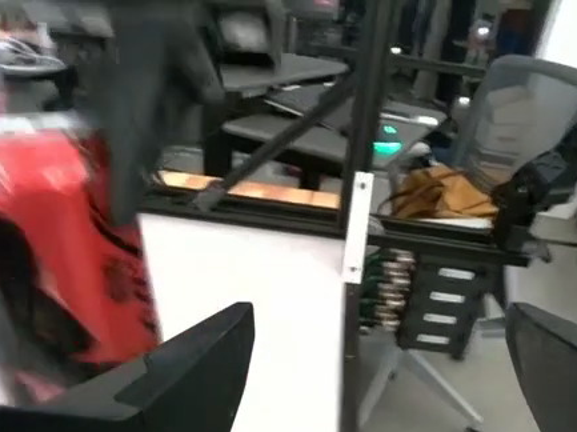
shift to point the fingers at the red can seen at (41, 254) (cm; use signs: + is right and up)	(-11, 0)
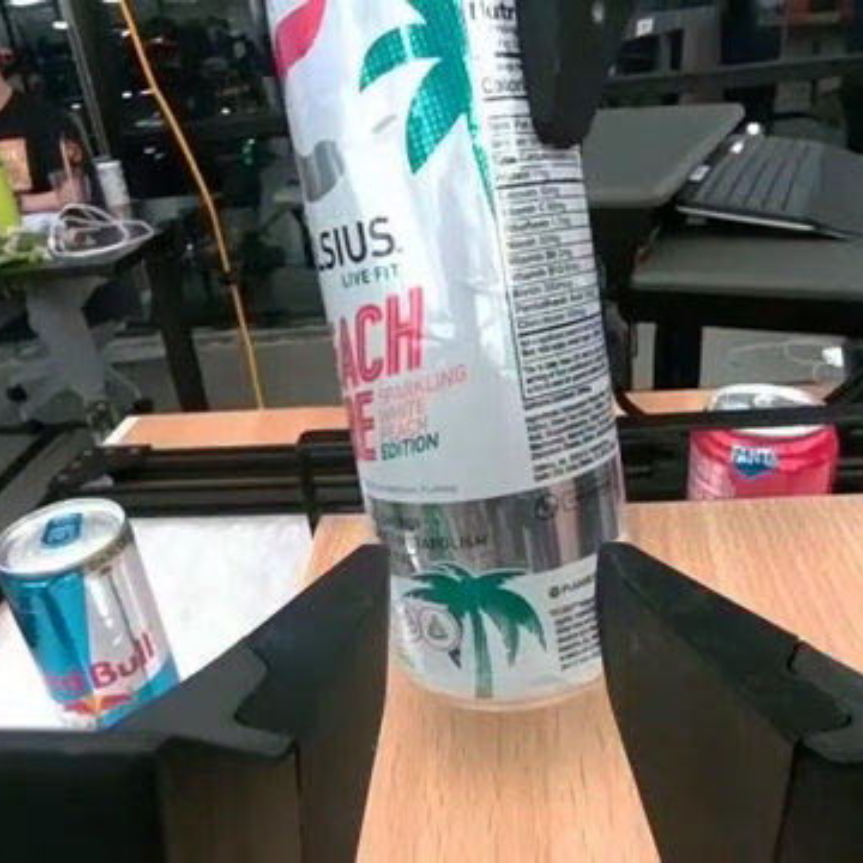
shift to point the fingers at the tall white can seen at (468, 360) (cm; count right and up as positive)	(0, 2)
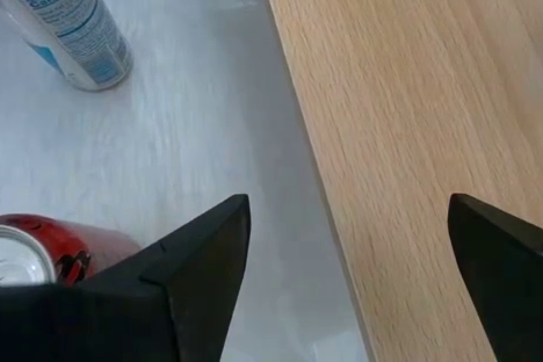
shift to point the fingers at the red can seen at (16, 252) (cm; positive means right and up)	(-13, -3)
